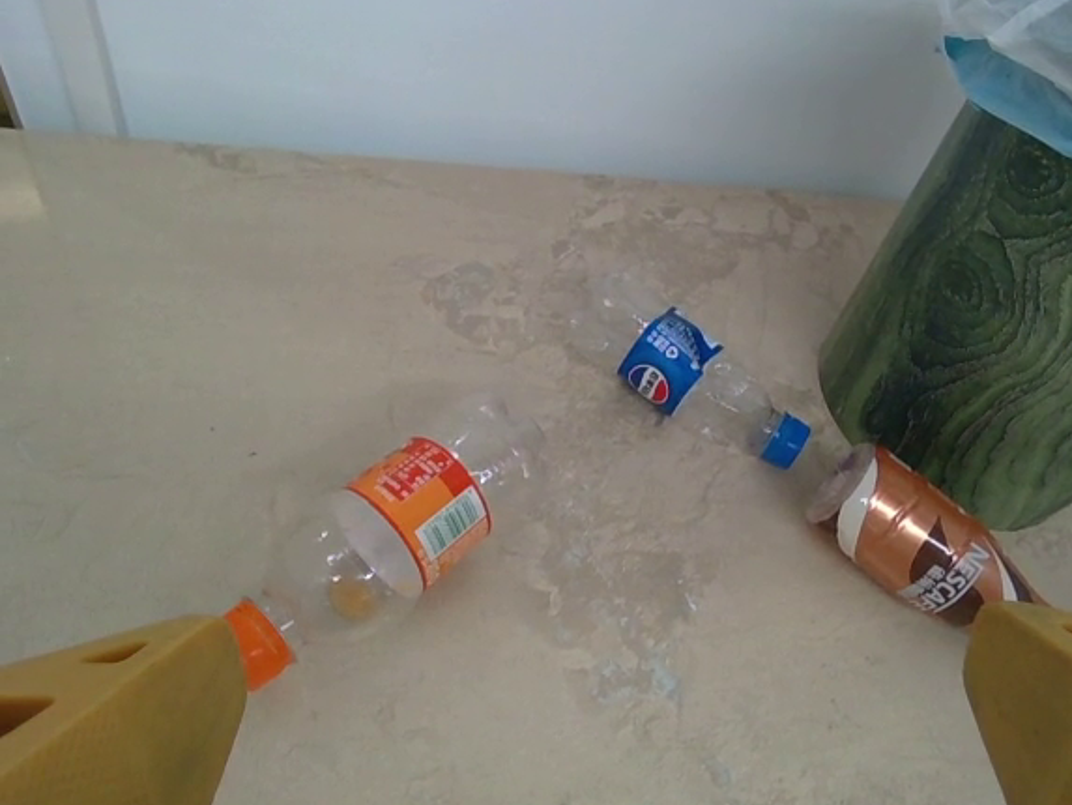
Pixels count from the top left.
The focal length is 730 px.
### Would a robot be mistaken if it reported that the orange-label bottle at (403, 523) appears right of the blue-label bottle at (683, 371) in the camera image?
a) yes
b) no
a

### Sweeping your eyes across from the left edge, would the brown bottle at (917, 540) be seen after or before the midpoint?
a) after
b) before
a

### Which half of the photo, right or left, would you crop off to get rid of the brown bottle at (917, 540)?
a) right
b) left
a

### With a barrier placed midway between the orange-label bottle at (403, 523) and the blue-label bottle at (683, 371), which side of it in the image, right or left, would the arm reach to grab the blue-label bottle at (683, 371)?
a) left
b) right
b

